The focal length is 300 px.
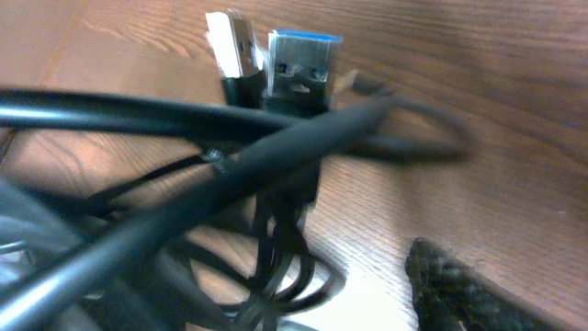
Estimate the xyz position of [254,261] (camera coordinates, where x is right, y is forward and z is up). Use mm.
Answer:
(-35, 280, -91)

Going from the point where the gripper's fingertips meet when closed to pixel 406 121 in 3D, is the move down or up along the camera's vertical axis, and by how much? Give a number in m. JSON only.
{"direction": "up", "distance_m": 0.069}

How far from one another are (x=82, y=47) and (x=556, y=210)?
0.825 m

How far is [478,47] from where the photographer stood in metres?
0.227

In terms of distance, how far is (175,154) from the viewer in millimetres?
381

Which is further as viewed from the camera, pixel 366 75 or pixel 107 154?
pixel 107 154

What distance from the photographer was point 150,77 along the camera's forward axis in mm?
464

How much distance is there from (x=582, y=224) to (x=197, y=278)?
312 mm

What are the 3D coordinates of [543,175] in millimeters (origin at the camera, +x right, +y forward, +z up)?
(159, 186, -7)

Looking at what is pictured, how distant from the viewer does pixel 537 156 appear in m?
0.191

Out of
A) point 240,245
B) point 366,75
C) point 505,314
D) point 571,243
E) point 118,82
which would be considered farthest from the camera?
point 118,82

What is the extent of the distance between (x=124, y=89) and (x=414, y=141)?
47.3cm

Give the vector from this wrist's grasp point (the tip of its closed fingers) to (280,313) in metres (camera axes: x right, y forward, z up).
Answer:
(-0.009, 0.157, -0.091)

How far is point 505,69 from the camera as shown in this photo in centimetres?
21.3

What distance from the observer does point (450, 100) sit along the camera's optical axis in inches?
8.92

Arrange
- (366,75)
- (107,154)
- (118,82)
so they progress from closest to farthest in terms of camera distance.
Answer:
(366,75)
(107,154)
(118,82)

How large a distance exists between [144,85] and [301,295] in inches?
15.72

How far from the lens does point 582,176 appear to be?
0.177 m

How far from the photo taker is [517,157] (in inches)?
7.70

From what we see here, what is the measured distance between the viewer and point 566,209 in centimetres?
17.7

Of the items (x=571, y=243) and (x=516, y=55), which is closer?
(x=571, y=243)

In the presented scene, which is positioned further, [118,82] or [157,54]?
[118,82]

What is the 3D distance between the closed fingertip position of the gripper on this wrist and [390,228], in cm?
15.1

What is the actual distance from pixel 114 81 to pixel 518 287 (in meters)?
0.609

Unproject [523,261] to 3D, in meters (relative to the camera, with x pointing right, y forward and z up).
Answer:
(0.142, 0.180, -0.060)

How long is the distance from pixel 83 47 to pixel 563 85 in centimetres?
80.2

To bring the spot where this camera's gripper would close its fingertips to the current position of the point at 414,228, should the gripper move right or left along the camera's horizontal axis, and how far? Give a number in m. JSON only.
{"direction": "right", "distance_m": 0.090}
